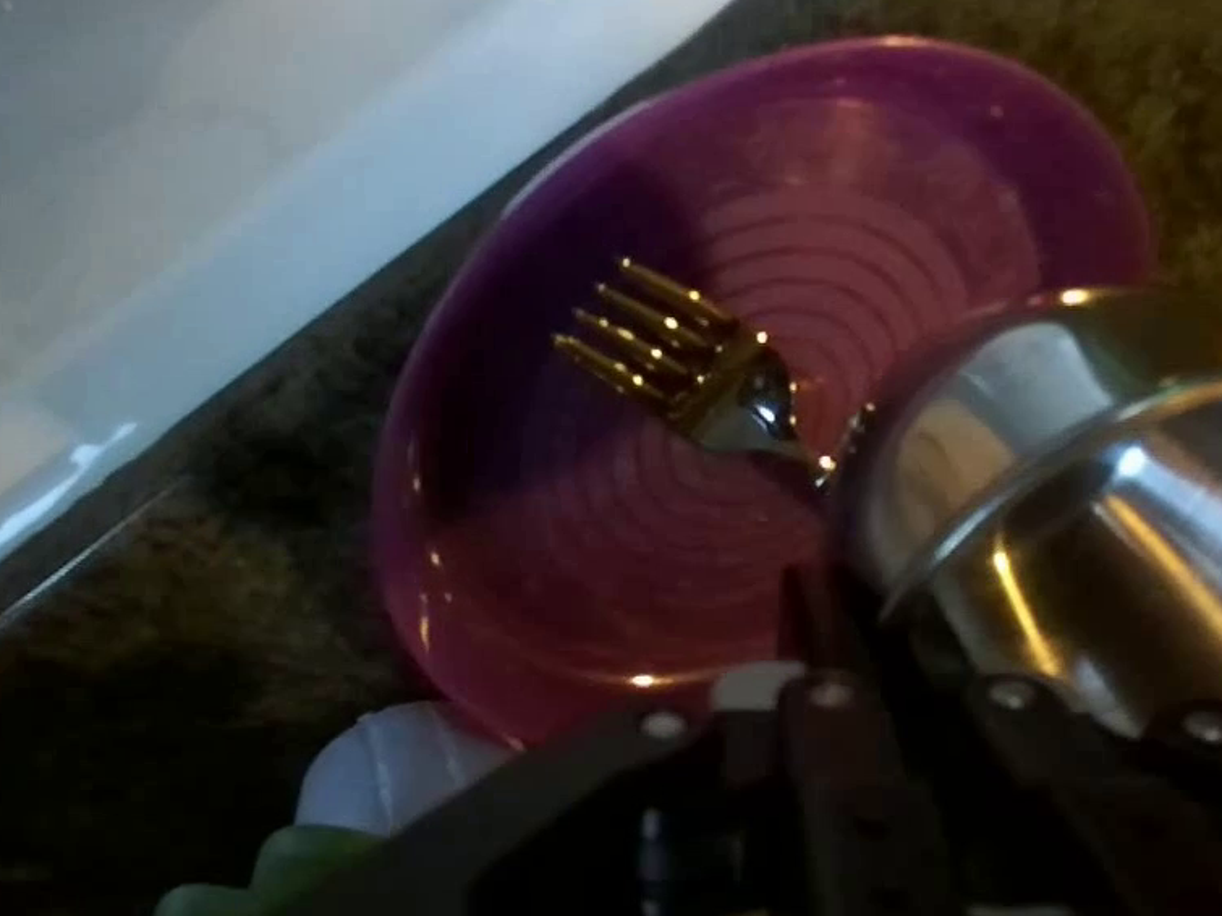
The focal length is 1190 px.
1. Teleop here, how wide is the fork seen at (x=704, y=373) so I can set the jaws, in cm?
2.7 centimeters
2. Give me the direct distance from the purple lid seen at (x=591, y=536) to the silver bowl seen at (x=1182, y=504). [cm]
13.3 centimeters
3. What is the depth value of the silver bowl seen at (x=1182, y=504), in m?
0.188 meters
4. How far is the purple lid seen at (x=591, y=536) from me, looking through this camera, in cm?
27.9 centimeters
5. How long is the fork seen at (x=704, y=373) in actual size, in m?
0.056 meters
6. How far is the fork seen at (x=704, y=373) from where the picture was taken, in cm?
25.1 centimeters
